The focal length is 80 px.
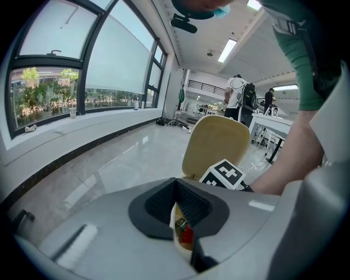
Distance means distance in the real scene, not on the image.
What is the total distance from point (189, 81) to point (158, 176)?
534.2 centimetres

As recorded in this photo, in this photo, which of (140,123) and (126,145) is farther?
(140,123)

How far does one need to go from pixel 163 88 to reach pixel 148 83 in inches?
30.26

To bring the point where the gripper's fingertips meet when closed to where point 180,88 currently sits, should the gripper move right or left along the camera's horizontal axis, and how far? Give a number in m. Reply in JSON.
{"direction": "right", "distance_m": 0.215}

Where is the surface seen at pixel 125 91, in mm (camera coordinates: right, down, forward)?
(-1037, -1014, 1471)

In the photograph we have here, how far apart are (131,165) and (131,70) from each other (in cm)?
189.8

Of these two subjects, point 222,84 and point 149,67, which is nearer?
point 149,67

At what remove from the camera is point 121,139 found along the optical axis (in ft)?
3.945

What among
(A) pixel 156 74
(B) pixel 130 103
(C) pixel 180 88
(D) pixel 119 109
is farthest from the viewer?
(C) pixel 180 88

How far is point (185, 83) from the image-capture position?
175.42 inches

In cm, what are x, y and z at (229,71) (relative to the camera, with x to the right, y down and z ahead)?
(238.9, -294.5, 262.1)

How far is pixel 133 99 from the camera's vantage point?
71.43 inches

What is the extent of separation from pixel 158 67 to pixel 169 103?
1336 mm

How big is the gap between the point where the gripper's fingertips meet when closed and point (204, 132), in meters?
0.143

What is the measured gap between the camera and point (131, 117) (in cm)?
147.3

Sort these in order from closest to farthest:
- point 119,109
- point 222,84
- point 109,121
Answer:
1. point 109,121
2. point 119,109
3. point 222,84

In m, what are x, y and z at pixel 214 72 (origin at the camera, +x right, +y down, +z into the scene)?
(1.886, -3.092, 3.022)

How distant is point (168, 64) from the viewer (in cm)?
243.6

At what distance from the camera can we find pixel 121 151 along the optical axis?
94.9cm

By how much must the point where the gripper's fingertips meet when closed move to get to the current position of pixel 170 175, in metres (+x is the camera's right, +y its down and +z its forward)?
(-0.047, 0.324, 0.682)

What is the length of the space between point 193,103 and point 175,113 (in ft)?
7.790

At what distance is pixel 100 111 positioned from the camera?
1.024 meters

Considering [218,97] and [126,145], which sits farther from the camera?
[218,97]

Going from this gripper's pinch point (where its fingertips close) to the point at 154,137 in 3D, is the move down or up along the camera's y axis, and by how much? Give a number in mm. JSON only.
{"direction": "up", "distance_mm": 83}

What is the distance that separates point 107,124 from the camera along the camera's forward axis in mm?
973

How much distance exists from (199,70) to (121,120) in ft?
13.376

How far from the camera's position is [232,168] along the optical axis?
15.2 cm
